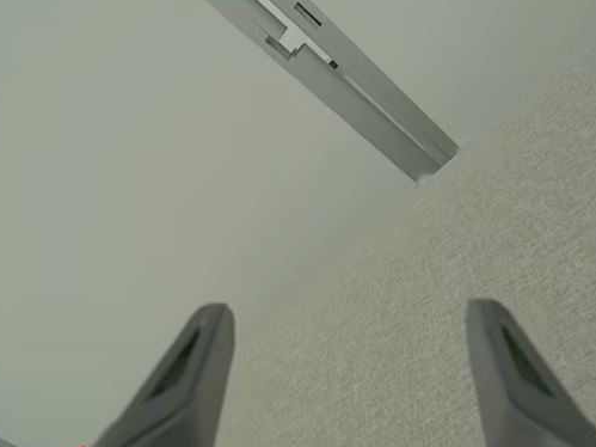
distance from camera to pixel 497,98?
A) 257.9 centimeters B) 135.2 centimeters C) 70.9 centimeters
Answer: C) 70.9 centimeters
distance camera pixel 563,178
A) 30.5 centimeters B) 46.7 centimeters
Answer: A) 30.5 centimeters
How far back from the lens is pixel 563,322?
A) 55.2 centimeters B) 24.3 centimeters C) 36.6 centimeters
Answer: B) 24.3 centimeters
